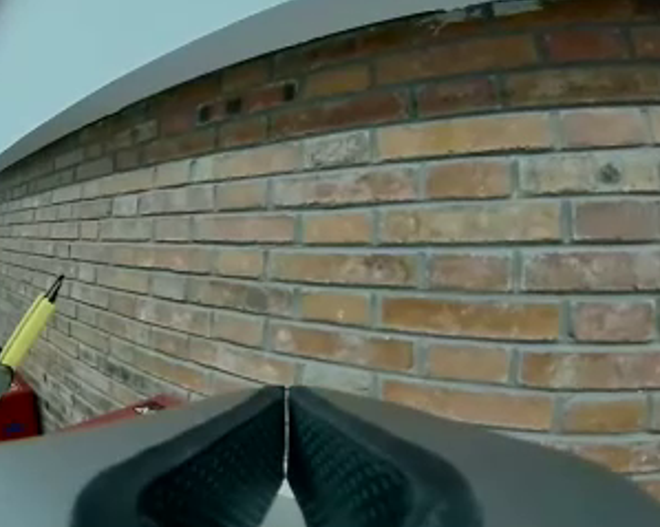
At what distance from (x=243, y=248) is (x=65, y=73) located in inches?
25.82

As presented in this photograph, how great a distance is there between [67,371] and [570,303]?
1205 mm

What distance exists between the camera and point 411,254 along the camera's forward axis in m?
0.44

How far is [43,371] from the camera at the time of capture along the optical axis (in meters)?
0.92

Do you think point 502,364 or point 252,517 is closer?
point 252,517

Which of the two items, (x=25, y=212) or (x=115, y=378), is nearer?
(x=115, y=378)

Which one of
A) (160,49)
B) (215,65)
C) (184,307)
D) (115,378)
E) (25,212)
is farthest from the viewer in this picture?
(25,212)

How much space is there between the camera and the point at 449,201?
0.41 meters

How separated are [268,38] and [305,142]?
0.17 meters

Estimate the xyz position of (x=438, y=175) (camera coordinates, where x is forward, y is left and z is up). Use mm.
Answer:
(417, -143, 112)

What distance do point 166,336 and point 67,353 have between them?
507 millimetres

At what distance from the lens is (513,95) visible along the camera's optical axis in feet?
1.21

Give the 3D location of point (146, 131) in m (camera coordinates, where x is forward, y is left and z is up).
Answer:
(0.647, 0.415, 0.294)

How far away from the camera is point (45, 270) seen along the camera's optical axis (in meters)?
0.88

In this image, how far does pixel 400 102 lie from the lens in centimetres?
42.9

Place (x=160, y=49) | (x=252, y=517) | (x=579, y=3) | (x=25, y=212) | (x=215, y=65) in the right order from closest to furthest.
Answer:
(x=252, y=517) < (x=579, y=3) < (x=160, y=49) < (x=215, y=65) < (x=25, y=212)

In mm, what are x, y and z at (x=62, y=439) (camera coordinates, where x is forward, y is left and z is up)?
(62, 62, -45)

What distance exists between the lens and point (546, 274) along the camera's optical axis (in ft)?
1.22

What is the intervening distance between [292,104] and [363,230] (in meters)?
0.24

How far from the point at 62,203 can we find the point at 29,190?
359 millimetres

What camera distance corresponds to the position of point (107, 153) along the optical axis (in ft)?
2.36

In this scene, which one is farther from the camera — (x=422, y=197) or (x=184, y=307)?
(x=184, y=307)

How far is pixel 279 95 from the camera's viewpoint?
50.6 cm
